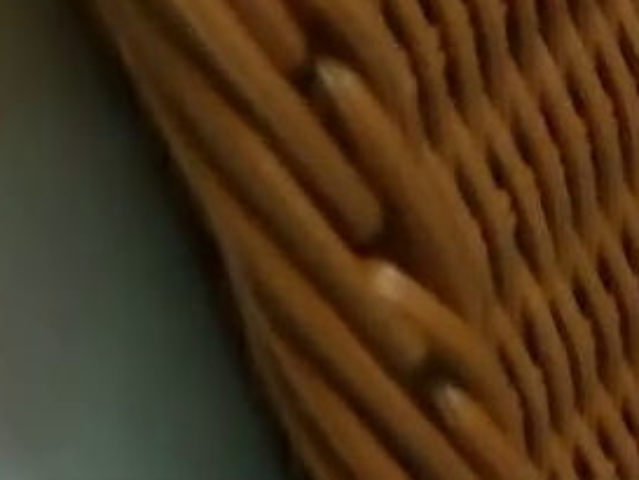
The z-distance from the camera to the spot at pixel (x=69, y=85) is 17.3 cm.
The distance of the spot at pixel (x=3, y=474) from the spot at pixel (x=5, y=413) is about 0.8 cm.
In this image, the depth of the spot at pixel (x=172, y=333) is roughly 18.6 cm.
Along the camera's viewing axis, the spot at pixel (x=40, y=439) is 17.6 cm out.
